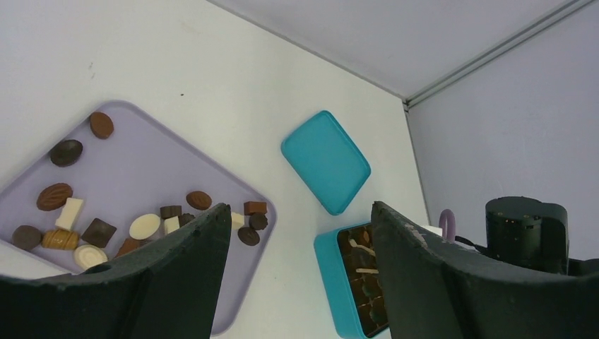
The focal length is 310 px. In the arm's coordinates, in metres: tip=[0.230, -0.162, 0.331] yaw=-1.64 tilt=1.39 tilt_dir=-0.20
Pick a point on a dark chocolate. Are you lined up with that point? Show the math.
Dark chocolate: at (27, 236)
Spot straight below the gripper: (151, 278)
Offset right in the picture ≈ -0.130 m
Offset up in the picture ≈ 0.032 m
Picture right, in the arm's axes = (cos(yaw), sin(yaw)) = (cos(-1.64), sin(-1.64)) = (-0.069, -0.998)
Picture up, in the arm's axes = (-sin(yaw), cos(yaw)) = (0.998, -0.069)
Move = offset right · picture right + offset up · picture up = -0.130 · (-0.069, -0.998) + 0.032 · (0.998, -0.069) = (0.041, 0.128) m
Goal = tip + move = (0.230, -0.162) + (0.041, 0.128) = (0.271, -0.034) m
Length of the move = √(0.041² + 0.128²) = 0.134 m
Lined up (within 0.02 m)? 0.134 ≥ 0.02, so no
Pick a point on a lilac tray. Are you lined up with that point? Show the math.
Lilac tray: at (138, 169)
Spot straight below the gripper: (151, 278)
Offset right in the picture ≈ -0.046 m
Offset up in the picture ≈ 0.138 m
Picture right, in the arm's axes = (cos(yaw), sin(yaw)) = (cos(-1.64), sin(-1.64)) = (-0.069, -0.998)
Picture up, in the arm's axes = (-sin(yaw), cos(yaw)) = (0.998, -0.069)
Move = offset right · picture right + offset up · picture up = -0.046 · (-0.069, -0.998) + 0.138 · (0.998, -0.069) = (0.141, 0.036) m
Goal = tip + move = (0.230, -0.162) + (0.141, 0.036) = (0.371, -0.126) m
Length of the move = √(0.141² + 0.036²) = 0.146 m
Lined up (within 0.02 m)? 0.146 ≥ 0.02, so no
